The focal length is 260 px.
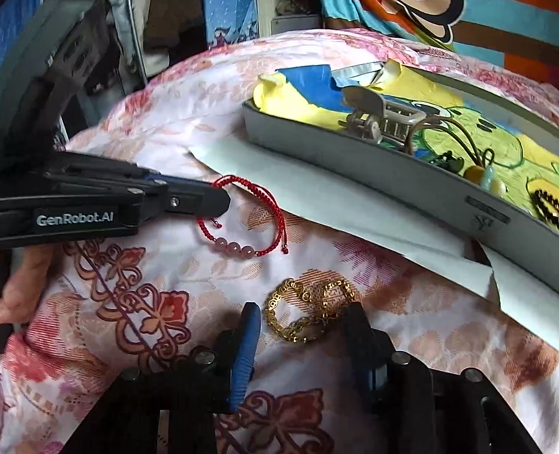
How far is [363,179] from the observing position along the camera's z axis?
0.463 feet

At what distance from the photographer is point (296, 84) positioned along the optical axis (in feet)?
0.72

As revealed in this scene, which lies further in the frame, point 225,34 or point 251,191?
point 225,34

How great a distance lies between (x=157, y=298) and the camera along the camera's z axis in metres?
0.13

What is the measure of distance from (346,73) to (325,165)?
7.23 inches

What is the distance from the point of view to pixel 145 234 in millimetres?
152

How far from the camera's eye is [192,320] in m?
0.13

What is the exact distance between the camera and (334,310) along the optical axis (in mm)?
124

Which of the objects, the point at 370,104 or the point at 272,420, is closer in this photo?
the point at 272,420

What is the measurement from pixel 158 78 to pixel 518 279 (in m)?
0.55

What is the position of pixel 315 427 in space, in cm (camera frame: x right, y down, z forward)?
(1.1, 6.6, 6.4)

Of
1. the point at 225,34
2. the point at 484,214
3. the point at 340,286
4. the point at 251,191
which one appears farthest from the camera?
the point at 225,34

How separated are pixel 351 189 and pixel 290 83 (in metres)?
0.14

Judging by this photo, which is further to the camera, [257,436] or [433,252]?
[433,252]

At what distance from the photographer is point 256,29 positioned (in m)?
1.05

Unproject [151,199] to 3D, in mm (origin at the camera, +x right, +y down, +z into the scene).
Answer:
(-58, -13, 104)

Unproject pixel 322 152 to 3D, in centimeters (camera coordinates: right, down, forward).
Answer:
(2.6, -4.6, 15.0)

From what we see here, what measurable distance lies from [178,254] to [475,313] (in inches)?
6.36

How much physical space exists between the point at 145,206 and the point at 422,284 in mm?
131

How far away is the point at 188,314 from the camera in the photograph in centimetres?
12.9

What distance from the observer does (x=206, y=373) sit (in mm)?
66

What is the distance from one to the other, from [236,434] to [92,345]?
0.10m

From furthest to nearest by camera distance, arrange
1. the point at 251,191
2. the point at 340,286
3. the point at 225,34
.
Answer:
the point at 225,34, the point at 251,191, the point at 340,286
